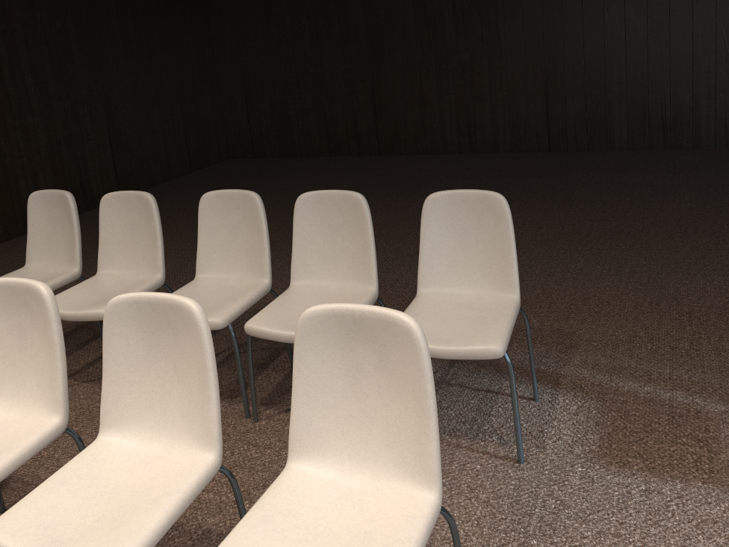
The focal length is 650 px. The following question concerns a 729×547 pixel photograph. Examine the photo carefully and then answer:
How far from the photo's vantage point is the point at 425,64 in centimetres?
764

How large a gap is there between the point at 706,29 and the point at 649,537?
5.94 metres

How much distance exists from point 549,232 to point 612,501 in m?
2.80

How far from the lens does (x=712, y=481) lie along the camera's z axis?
2.32 m

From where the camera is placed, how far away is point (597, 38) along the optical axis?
678 cm

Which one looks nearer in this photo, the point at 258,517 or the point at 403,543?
the point at 403,543

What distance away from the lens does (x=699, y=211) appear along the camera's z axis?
4907mm

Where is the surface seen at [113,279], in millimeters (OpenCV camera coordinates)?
(-1307, 25, 3467)

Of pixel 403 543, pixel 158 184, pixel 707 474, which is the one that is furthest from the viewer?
pixel 158 184

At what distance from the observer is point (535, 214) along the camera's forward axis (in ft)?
17.3

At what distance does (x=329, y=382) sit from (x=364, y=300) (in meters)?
1.04

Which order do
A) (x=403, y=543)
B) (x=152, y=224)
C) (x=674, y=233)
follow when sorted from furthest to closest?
(x=674, y=233) > (x=152, y=224) > (x=403, y=543)

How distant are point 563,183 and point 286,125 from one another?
4.10 m

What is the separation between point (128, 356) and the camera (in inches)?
80.2

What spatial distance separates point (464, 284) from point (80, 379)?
80.9 inches

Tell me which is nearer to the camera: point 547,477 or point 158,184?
point 547,477

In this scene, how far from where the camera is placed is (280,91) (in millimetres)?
8551

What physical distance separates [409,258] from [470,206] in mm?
1938

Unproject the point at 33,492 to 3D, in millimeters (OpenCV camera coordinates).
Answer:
(-884, 575, 1868)

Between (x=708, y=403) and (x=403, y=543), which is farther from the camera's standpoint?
(x=708, y=403)

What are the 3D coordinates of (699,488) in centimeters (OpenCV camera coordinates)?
(111, 70, 230)

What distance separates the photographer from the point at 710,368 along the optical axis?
2941 millimetres

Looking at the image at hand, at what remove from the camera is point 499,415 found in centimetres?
280
